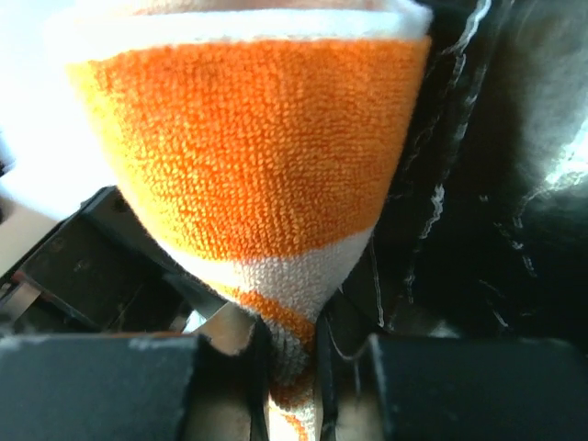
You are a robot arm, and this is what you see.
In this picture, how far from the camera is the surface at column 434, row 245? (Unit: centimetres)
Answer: 10.6 cm
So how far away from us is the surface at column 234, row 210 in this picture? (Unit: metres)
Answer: 0.077 m
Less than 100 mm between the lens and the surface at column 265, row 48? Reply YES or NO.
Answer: YES
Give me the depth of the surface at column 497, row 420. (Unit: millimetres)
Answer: 30 mm
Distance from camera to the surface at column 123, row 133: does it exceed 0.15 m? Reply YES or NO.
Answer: NO
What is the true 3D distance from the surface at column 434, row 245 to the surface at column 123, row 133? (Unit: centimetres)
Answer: 8.6 cm
